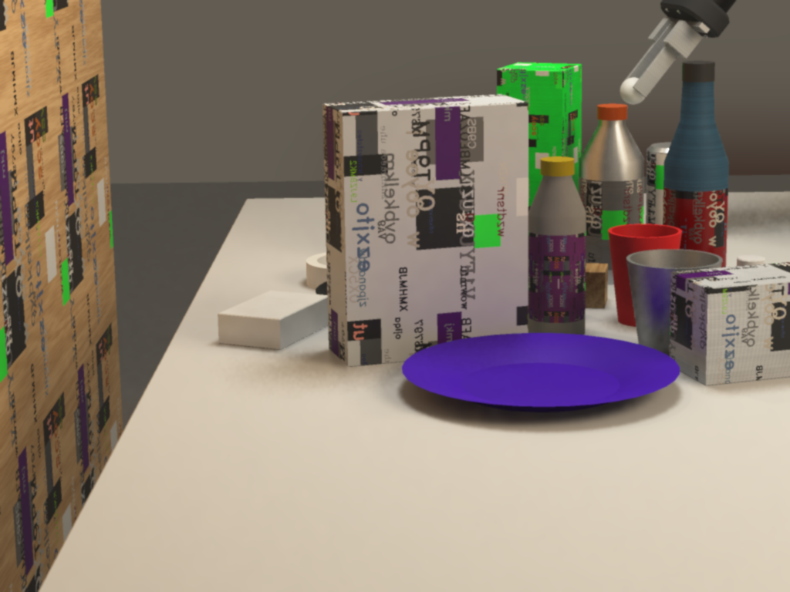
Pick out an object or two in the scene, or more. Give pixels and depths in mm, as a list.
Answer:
- box [424, 223]: 1505 mm
- bottle [610, 182]: 1779 mm

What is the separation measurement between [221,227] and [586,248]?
3648 mm

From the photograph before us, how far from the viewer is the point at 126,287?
15.101 ft

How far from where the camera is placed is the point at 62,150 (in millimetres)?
2029

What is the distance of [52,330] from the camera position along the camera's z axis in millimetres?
1961

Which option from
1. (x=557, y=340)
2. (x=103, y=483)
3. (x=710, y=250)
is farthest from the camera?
(x=710, y=250)

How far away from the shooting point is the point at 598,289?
1.699m

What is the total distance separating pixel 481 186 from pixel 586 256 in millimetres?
324

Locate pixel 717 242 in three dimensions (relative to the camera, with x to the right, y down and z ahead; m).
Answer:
(0.301, -0.050, 1.673)

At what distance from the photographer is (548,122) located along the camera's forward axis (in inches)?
71.65

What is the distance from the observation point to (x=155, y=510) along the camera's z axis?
3.855 feet

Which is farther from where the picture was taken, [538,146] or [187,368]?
[538,146]

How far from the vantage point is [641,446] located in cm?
129.1

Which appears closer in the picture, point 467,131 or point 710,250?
point 467,131

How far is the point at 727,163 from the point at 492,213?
0.897 ft

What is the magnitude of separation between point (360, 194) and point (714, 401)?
1.096 feet

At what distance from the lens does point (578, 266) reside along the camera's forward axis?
1585 mm

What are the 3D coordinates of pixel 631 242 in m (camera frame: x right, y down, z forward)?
(0.212, -0.048, 1.608)
